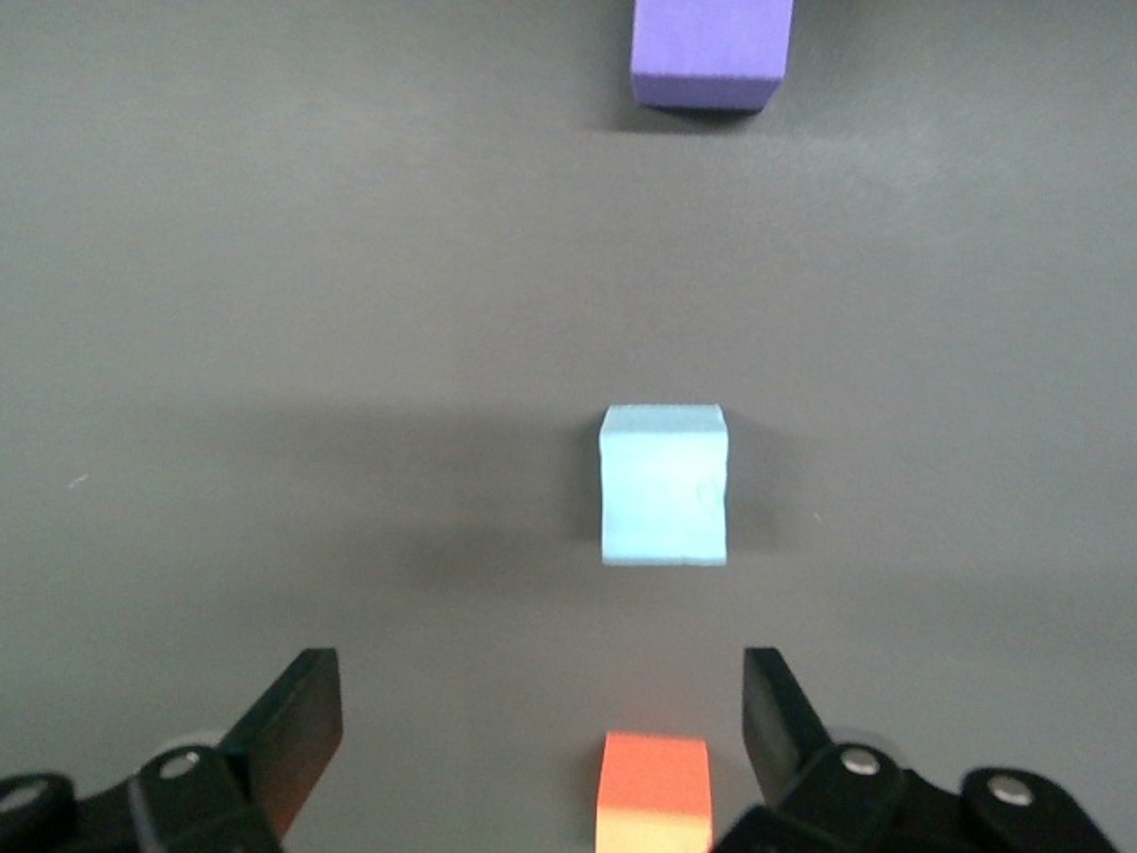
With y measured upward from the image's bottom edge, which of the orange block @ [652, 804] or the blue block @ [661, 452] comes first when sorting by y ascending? The orange block
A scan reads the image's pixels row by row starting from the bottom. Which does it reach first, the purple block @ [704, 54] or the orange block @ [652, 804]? The orange block
